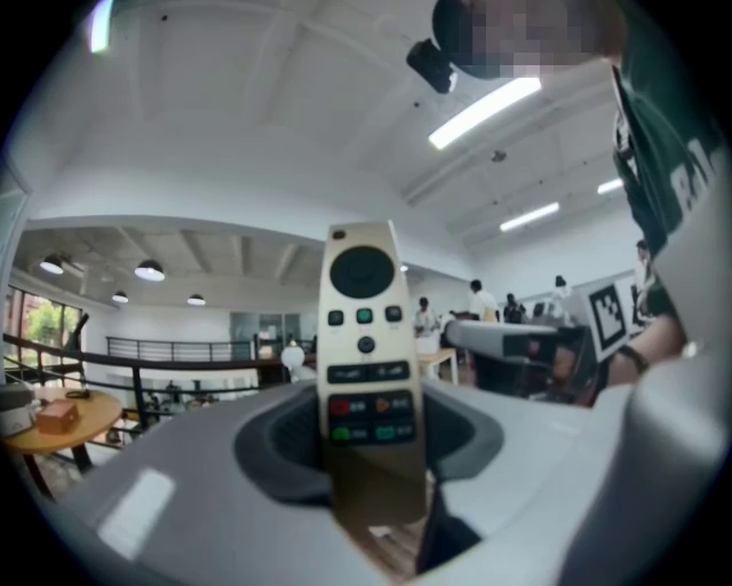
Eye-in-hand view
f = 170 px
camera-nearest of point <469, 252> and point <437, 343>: point <437, 343>
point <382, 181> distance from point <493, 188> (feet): 7
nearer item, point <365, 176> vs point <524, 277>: point <365, 176>
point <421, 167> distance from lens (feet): 8
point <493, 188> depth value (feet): 8
